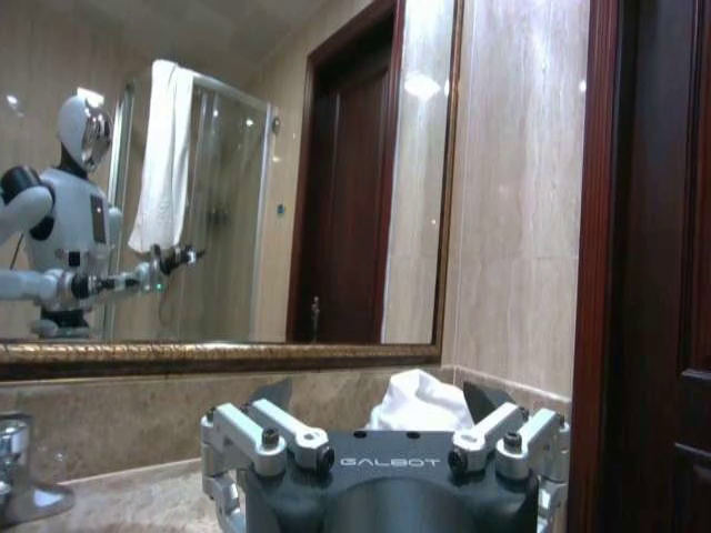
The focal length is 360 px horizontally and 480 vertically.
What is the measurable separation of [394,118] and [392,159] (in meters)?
0.124

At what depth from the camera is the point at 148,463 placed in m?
0.581

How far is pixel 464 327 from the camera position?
44.41 inches

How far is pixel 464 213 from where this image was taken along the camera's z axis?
1.177 meters

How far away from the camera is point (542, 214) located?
0.994 meters

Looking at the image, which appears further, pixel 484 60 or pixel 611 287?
pixel 484 60

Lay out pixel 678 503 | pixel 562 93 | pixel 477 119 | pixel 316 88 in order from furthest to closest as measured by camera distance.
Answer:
pixel 316 88, pixel 477 119, pixel 562 93, pixel 678 503

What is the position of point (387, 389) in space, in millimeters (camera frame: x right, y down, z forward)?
(68, 231, 932)

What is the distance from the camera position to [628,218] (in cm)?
91.6

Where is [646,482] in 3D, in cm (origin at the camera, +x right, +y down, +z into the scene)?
(66.1, 37.1, 83.5)

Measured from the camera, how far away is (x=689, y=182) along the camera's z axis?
2.770 feet

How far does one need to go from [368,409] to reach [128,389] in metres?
0.511

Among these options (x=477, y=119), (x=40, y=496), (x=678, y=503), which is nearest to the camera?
(x=40, y=496)

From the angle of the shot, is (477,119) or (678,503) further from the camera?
(477,119)

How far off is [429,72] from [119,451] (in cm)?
119.5

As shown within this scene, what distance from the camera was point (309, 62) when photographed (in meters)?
1.794

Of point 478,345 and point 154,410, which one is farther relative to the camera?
point 478,345

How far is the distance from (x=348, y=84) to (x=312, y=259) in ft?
2.056

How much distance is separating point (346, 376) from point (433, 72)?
85.1cm

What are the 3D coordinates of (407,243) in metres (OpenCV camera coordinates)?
(0.166, -0.069, 1.297)

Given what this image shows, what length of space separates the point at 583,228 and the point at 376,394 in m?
0.602

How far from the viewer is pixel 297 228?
175.5cm

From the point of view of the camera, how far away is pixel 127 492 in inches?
20.09
